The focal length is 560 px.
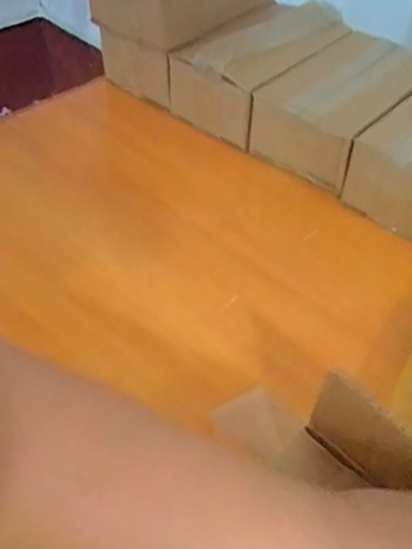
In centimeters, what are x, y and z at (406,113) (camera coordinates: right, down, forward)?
(20.1, -16.2, 56.4)

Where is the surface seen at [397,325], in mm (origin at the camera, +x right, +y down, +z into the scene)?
(160, 43, 467)

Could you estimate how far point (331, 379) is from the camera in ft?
0.888

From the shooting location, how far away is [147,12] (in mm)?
648

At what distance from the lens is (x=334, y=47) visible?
0.660m

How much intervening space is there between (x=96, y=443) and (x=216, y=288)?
28.3 cm

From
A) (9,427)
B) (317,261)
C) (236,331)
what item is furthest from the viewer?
(317,261)

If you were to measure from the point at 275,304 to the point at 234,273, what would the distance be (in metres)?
0.049

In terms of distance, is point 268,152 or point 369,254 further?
point 268,152

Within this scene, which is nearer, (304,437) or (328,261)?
(304,437)

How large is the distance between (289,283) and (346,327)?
0.210 ft

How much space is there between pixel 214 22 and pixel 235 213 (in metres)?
0.321

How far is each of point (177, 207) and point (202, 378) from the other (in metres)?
0.234

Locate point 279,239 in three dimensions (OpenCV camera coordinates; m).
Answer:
(0.069, -0.033, 0.527)

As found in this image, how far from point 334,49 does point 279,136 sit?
0.525ft

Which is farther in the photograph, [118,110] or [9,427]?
[118,110]

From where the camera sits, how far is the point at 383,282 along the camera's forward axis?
0.496 metres

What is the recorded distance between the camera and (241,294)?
482 mm

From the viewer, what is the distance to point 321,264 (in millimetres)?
508

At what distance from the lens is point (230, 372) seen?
41.6cm

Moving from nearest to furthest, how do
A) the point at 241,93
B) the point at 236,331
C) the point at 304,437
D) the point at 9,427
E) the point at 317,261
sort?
the point at 9,427 < the point at 304,437 < the point at 236,331 < the point at 317,261 < the point at 241,93

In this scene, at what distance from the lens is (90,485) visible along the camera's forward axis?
0.664 feet

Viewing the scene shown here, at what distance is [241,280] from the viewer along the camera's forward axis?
19.41 inches
